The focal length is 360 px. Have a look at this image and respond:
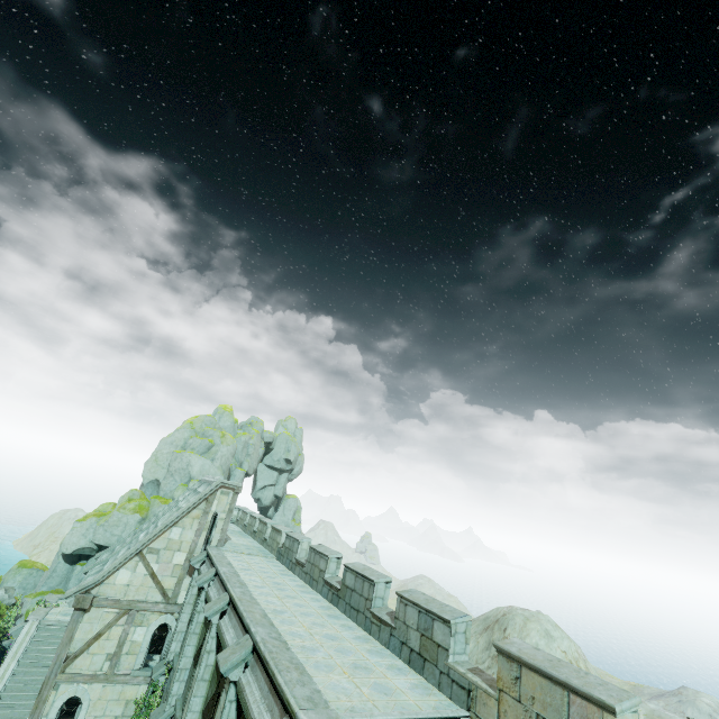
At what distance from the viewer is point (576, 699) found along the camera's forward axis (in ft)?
19.1

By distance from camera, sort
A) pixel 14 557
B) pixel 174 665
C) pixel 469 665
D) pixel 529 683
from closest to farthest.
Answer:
pixel 529 683, pixel 469 665, pixel 174 665, pixel 14 557

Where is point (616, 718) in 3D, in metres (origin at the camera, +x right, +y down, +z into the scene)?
(3.81, 5.33, 5.34)

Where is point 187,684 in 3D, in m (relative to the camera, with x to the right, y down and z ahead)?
(-6.45, 12.17, 13.45)

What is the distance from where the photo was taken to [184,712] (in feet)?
35.9

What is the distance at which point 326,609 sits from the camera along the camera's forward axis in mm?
12445

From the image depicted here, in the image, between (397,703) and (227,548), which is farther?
(227,548)

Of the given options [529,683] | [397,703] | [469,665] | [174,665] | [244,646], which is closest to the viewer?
[529,683]

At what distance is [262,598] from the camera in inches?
478

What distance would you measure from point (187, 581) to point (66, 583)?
19160 mm

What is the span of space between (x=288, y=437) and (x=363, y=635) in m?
45.0

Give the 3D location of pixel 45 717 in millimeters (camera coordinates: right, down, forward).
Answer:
(-12965, 14774, 14844)

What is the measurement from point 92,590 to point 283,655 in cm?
1427

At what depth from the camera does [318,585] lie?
14.6 metres

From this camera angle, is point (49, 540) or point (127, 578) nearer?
point (127, 578)

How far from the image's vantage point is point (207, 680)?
438 inches

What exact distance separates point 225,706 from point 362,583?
492 centimetres

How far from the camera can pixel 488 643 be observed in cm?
3678

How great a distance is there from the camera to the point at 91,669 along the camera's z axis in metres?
15.8

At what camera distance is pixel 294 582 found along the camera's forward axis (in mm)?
15391

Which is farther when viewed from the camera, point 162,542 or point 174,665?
point 162,542

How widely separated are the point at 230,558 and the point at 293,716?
1300cm

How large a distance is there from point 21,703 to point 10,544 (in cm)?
7657
